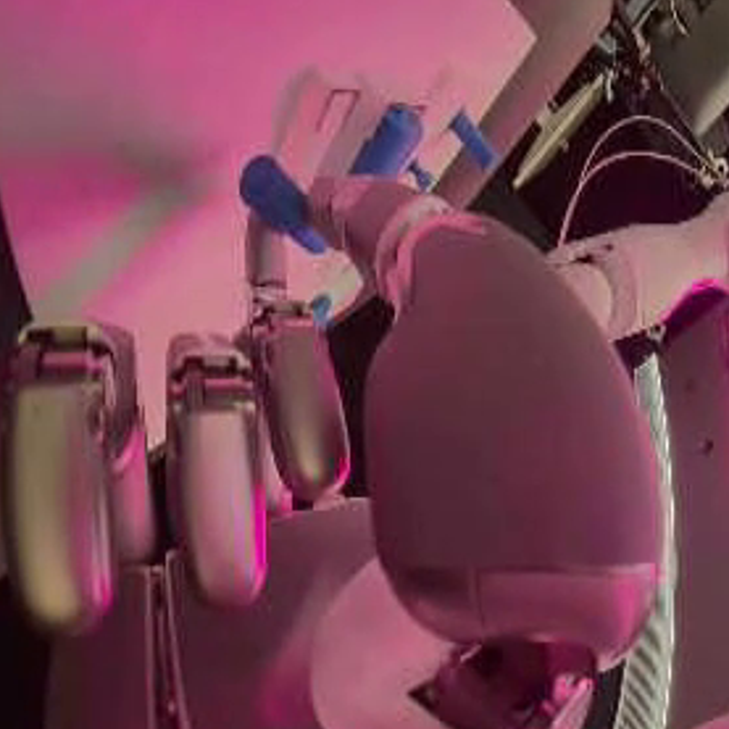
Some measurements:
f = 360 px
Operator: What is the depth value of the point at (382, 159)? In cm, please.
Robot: ~15.8 centimetres
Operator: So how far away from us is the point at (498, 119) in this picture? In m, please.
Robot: ~0.383 metres
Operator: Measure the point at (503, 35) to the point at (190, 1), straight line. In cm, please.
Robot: ~24.2 centimetres
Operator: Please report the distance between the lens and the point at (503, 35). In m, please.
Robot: ~0.207 metres
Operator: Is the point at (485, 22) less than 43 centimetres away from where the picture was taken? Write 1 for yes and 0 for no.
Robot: 1
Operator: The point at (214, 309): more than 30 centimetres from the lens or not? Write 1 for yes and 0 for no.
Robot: 0
